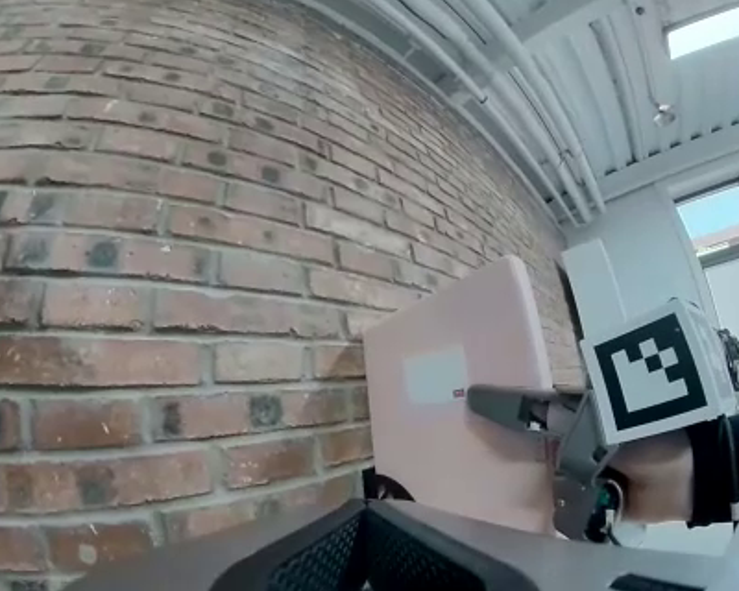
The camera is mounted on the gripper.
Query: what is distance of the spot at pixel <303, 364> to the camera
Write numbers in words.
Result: Three hundred forty-six millimetres
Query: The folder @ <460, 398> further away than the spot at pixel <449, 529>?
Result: Yep
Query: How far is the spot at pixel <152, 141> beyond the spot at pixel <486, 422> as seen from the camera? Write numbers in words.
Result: Ninety-six millimetres
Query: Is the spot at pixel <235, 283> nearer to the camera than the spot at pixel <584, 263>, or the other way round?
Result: The spot at pixel <235, 283>
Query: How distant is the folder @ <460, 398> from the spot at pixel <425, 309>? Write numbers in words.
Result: One hundred ten millimetres
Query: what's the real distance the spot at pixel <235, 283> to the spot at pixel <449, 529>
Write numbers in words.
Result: Three hundred thirty-nine millimetres
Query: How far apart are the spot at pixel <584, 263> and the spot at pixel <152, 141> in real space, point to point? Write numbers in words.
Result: Two thousand eighty-one millimetres
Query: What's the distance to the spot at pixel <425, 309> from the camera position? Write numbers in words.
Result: Three hundred twenty-one millimetres
